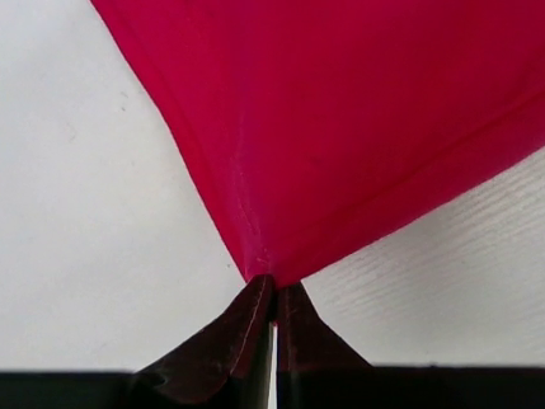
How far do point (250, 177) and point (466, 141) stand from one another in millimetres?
79

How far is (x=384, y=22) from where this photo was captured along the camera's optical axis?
0.538 ft

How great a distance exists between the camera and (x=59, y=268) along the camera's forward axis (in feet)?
0.790

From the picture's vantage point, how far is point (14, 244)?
0.798ft

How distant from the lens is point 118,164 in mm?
216

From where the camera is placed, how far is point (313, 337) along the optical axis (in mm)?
97

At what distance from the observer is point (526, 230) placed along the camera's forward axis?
181mm

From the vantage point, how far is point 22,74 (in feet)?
0.706

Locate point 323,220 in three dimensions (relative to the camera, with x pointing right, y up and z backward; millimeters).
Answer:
(19, -6, -183)

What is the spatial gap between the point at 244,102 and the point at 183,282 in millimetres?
88

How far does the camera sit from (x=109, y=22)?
197 mm

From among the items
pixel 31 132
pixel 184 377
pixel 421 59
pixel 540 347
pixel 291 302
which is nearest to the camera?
pixel 184 377

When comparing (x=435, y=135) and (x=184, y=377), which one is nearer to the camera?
(x=184, y=377)

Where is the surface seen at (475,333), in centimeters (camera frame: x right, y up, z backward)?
(8.4, -5.3, -19.8)

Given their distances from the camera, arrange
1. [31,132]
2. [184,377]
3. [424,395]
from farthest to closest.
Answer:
[31,132]
[184,377]
[424,395]

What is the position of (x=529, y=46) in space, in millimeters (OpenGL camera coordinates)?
(82, 50, -156)

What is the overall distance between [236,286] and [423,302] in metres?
0.080

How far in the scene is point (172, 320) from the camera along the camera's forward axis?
0.766 feet

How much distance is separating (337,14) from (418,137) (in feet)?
0.164

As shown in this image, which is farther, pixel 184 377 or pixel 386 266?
pixel 386 266

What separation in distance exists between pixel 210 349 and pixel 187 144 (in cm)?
12.6

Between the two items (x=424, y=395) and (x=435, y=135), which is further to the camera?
(x=435, y=135)
